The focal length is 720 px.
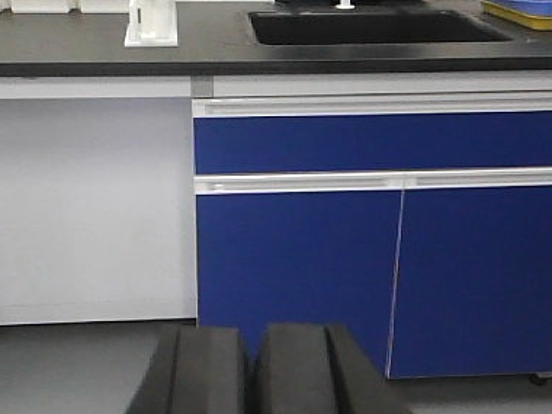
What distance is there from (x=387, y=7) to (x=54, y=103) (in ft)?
2.745

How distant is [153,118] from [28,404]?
66.3 centimetres

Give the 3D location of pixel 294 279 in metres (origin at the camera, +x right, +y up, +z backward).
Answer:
(0.035, -0.141, -1.400)

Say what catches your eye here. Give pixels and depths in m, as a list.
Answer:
- rack (154, 13): 1.308 m

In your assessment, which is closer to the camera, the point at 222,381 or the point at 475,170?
the point at 222,381

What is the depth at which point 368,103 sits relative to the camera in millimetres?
1284

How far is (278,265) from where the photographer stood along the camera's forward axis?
4.544 ft

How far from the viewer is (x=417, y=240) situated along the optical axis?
4.580ft

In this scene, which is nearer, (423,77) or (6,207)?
(423,77)

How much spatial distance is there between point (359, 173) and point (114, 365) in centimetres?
72.8

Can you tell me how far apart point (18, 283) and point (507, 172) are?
114.9 cm

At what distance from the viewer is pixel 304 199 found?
1.341 meters

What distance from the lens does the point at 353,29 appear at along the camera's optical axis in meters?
1.739

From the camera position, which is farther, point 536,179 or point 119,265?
point 119,265

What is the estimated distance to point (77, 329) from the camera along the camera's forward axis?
1.777 metres

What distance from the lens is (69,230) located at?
169.4 centimetres

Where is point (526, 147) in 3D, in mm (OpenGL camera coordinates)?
(461, 110, -1349)

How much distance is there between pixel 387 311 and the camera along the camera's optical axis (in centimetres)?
144.5
